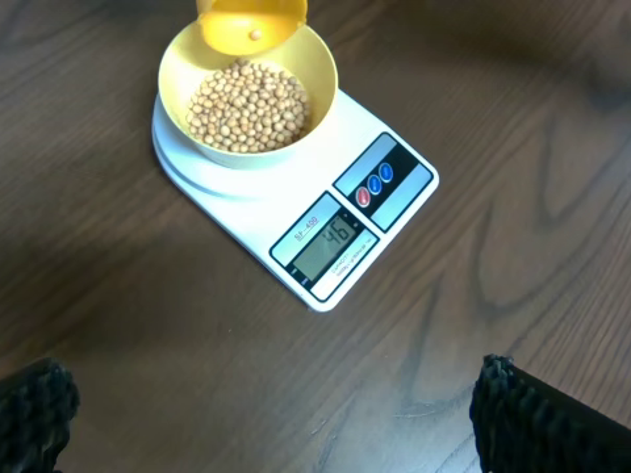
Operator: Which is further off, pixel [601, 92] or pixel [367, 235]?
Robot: Pixel [601, 92]
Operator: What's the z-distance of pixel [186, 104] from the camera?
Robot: About 30.5 centimetres
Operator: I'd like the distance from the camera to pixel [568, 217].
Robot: About 37.0 centimetres
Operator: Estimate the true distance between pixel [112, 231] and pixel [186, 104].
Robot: About 11.3 centimetres
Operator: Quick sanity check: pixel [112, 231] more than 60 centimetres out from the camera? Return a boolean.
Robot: False
